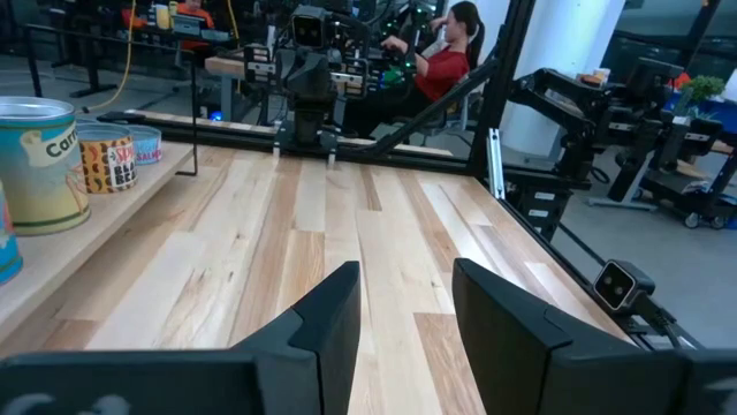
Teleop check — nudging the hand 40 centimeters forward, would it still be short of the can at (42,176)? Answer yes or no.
no

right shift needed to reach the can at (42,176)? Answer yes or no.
no

